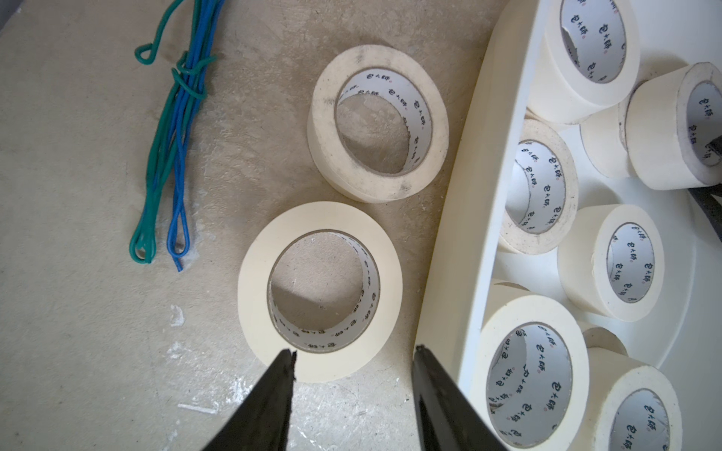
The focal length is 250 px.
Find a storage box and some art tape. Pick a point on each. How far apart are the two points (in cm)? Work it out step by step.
Storage box: at (477, 218), depth ≈ 16.6 cm
Art tape: at (578, 265), depth ≈ 26.5 cm
Offset across the image ≈ 15.9 cm
Depth offset = 26.5 − 16.6 = 9.9 cm
Total distance = √(offset across the image² + depth offset²) = √(15.9² + 9.9²) = 18.7 cm
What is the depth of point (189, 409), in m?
0.182
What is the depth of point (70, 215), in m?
0.166
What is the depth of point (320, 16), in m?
0.220
